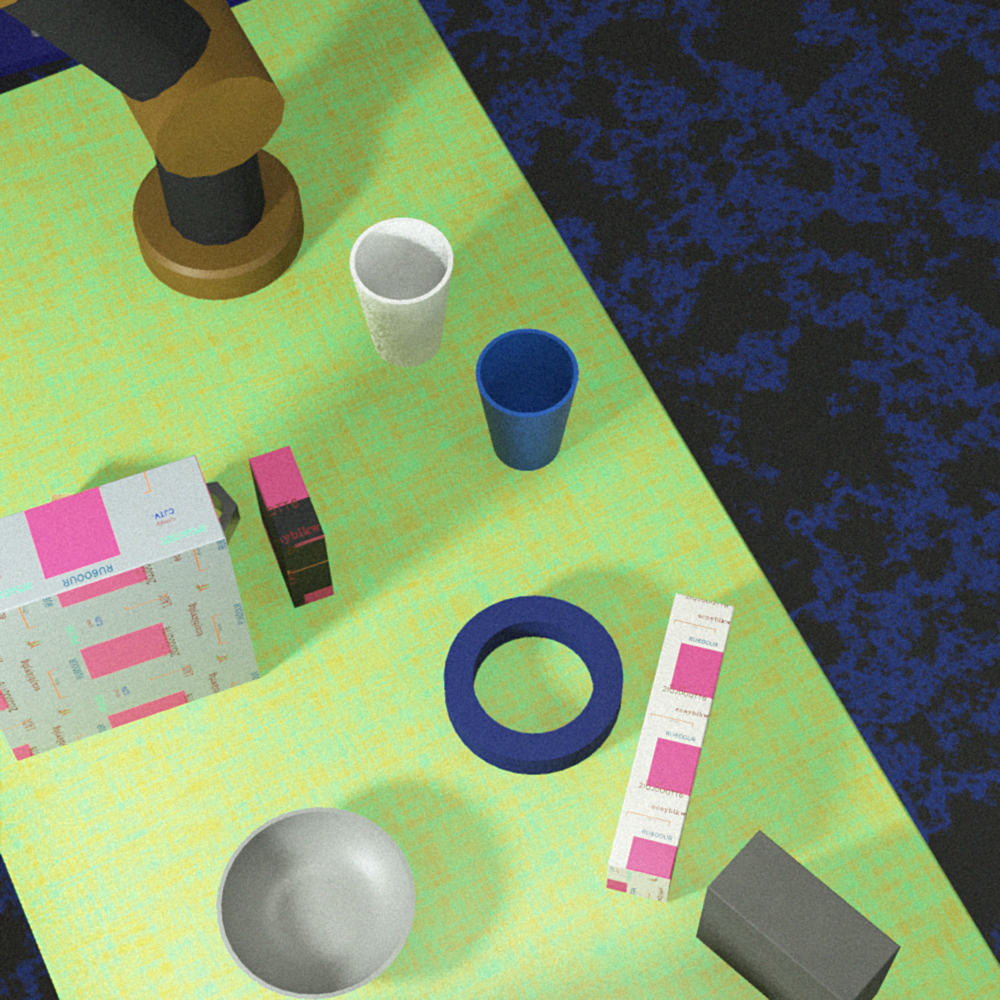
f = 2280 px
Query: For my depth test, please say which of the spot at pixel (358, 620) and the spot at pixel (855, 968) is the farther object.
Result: The spot at pixel (358, 620)
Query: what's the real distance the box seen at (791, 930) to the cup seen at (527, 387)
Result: 42 centimeters
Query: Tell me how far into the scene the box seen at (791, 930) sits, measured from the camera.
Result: 127 centimeters
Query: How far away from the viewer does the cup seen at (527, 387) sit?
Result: 152 centimeters
